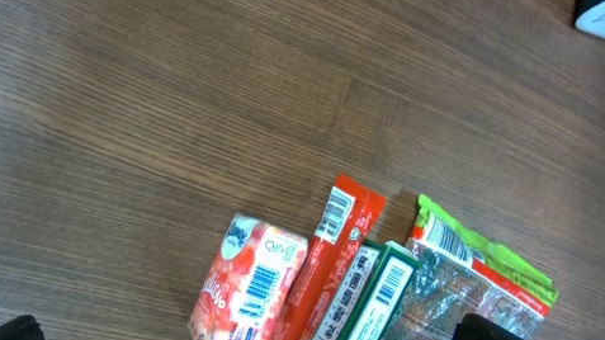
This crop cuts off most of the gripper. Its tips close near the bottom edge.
### Is the gripper currently to the right of the red stick packet located at (355, 204), so that it must move left?
no

### How far past the fingertips, in the pointing direction, is the orange packet located at (263, 253)?
9 cm more.

### How far ahead of the fingertips is the red stick packet located at (355, 204), measured along the gripper's pointing direction?
Estimated 15 cm.

